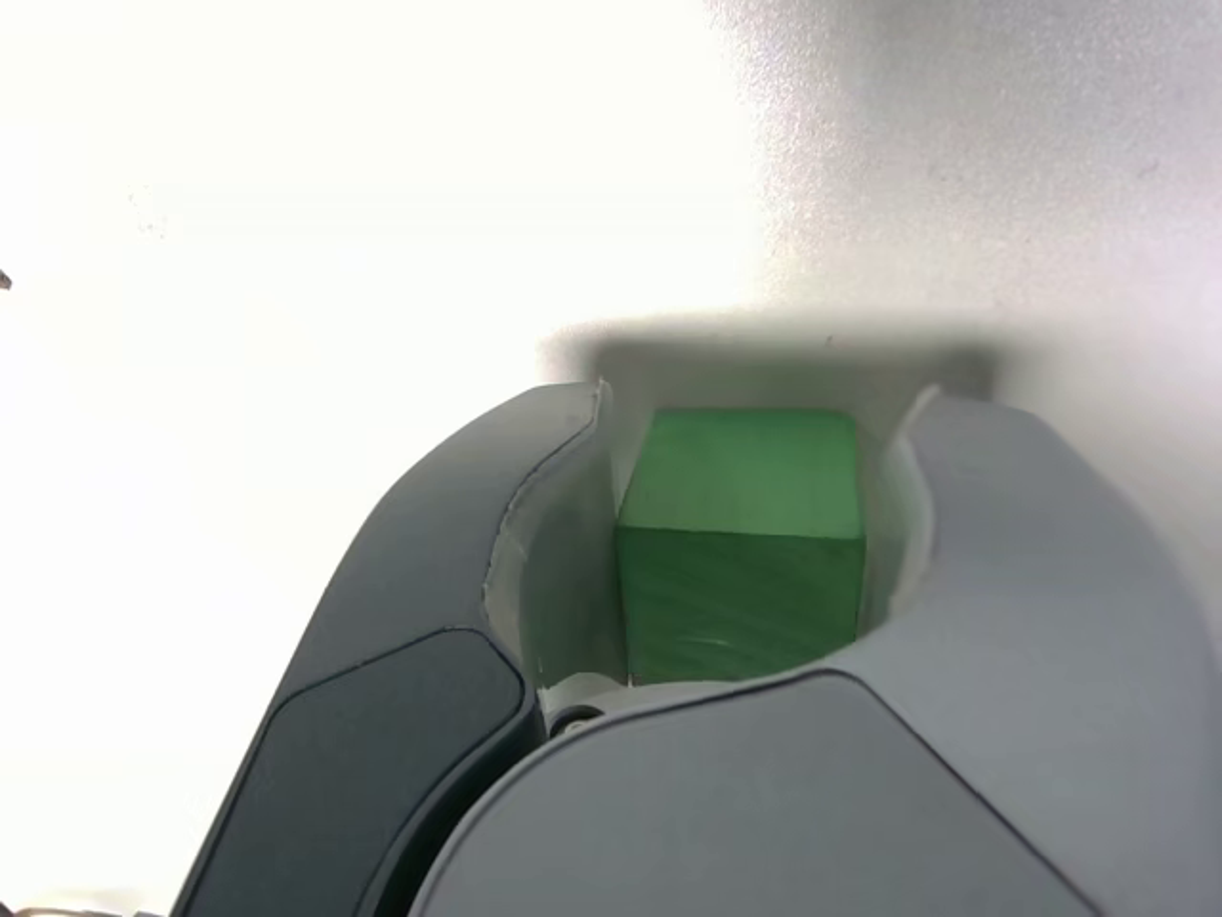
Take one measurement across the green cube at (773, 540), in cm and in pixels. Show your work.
True size ≈ 3.7 cm
Endpoints: (617, 548), (863, 536)
Size in the image = √((863 - 617)² + (548 - 536)²) = 246 px
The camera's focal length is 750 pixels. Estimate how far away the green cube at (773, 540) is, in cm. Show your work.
Distance from the camera = focal length · true size / size in the image = 750 · 3.7 / 246 = 11.3 cm
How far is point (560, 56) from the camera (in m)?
0.122
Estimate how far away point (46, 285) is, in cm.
17.1
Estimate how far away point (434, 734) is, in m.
0.065
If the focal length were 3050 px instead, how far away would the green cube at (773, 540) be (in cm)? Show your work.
Distance from the camera = focal length · true size / size in the image = 3050 · 3.7 / 246 = 45.9 cm
